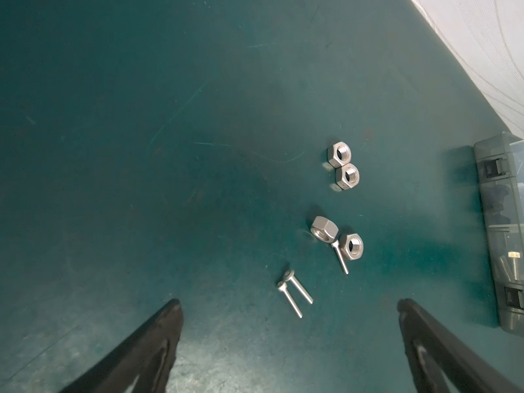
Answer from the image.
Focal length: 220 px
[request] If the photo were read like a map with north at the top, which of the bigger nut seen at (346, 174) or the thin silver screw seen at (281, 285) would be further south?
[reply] The thin silver screw
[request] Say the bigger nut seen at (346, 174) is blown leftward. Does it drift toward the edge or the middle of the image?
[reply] The middle
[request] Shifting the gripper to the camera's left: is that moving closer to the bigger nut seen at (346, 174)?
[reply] No
